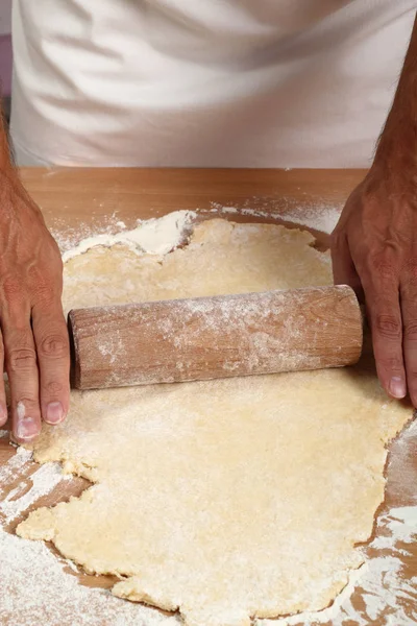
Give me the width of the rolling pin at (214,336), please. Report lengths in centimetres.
Best guess: 6.1 centimetres.

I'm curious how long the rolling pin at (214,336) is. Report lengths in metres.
0.215 metres, roughly.

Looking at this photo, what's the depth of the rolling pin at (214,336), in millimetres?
The rolling pin at (214,336) sits about 821 millimetres away.

